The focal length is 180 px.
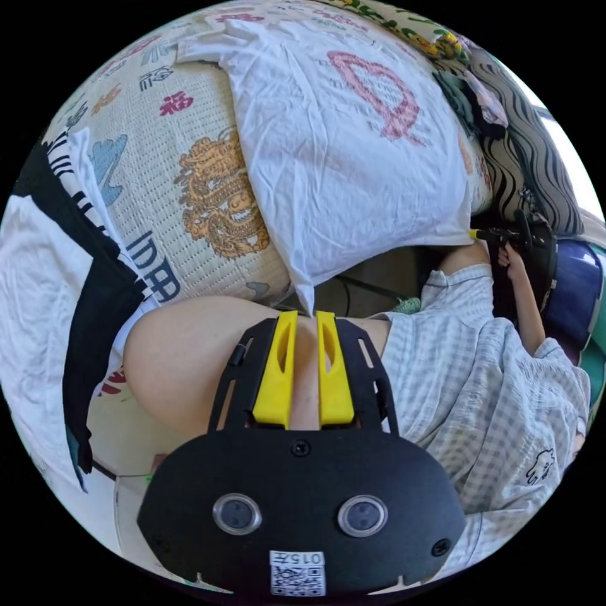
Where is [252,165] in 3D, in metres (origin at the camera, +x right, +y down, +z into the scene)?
(-0.070, -0.184, 0.176)

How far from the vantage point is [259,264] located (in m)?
0.24

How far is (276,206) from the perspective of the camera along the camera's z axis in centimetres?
20.9

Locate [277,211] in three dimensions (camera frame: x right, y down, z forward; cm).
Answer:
(-3.9, -12.8, 21.2)

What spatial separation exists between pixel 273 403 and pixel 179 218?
23.2 cm

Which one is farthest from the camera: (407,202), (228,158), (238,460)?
(407,202)

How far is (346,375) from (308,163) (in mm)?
272

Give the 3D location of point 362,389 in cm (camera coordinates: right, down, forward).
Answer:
(2.4, 3.5, 6.9)

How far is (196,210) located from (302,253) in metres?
0.16

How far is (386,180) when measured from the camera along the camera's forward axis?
0.26m

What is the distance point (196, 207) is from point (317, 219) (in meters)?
0.17

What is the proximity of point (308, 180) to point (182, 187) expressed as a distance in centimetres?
17.1

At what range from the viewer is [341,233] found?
0.863 ft

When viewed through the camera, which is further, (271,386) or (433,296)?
(433,296)

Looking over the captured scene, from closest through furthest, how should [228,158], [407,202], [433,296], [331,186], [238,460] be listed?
[238,460] < [228,158] < [331,186] < [407,202] < [433,296]

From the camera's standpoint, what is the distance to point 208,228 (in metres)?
0.19

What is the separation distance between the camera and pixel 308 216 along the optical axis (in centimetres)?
23.2

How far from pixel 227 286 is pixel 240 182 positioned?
0.14 meters

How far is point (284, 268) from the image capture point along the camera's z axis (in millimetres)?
258

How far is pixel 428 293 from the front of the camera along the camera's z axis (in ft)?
1.27

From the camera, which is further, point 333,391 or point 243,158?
point 243,158

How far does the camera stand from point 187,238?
7.08 inches

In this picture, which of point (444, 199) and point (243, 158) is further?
point (444, 199)
